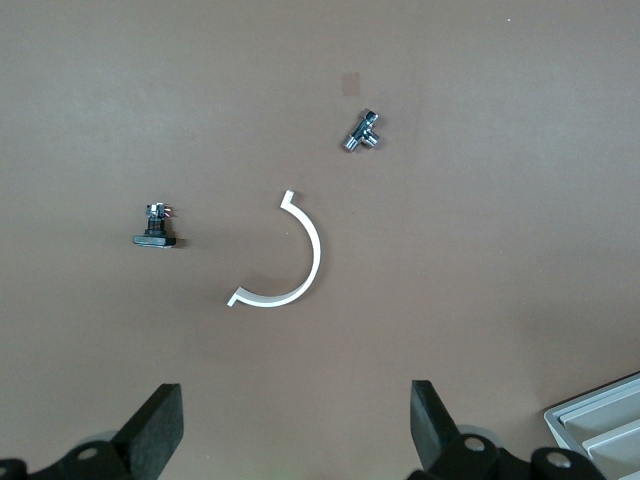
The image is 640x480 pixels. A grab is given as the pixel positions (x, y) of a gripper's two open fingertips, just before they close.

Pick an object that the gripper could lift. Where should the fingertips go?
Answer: [[301, 272], [319, 282]]

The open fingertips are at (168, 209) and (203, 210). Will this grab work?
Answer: No

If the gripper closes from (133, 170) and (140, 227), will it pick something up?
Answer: No

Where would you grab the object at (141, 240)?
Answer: [[130, 234], [182, 239]]

